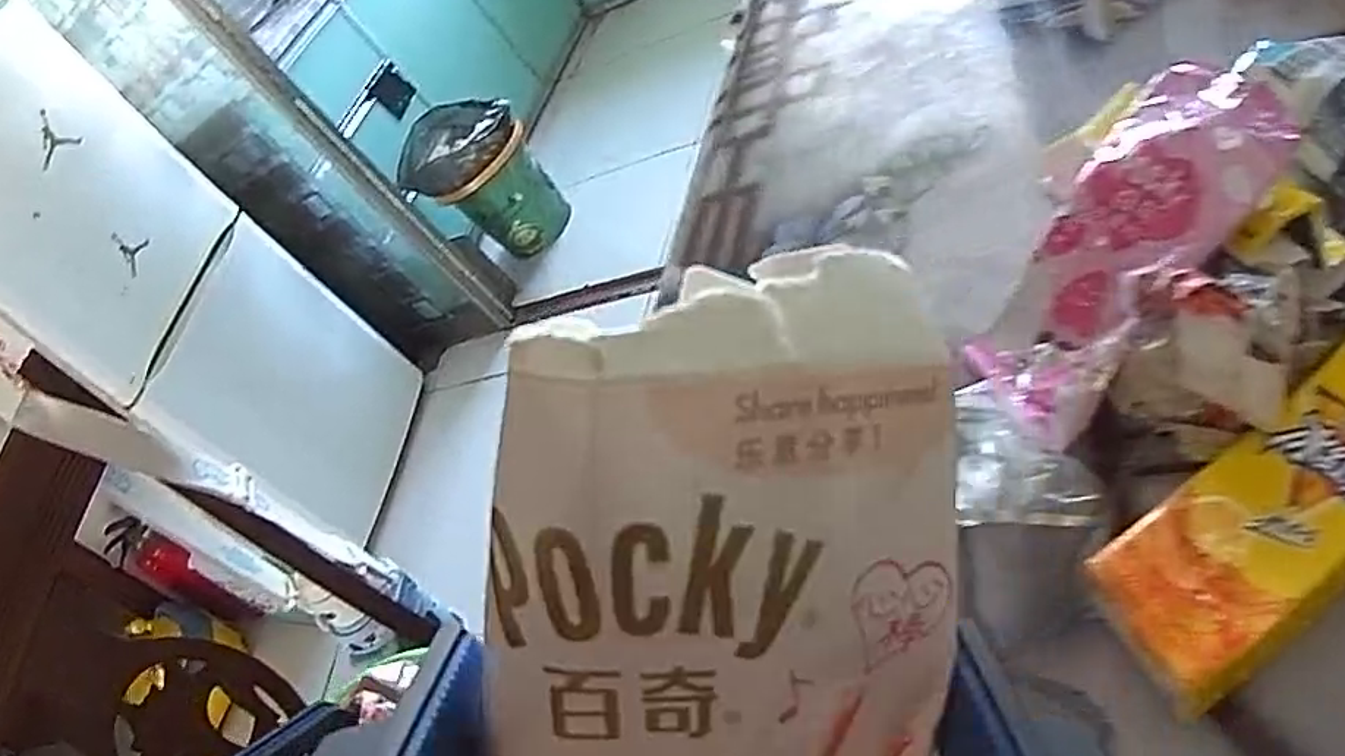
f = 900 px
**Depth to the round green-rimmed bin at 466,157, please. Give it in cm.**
192 cm

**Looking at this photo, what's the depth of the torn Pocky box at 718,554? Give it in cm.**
10 cm

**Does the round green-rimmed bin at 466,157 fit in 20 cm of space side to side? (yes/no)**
No

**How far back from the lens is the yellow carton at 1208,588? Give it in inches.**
9 in

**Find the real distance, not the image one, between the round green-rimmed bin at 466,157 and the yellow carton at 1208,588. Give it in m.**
1.92 m

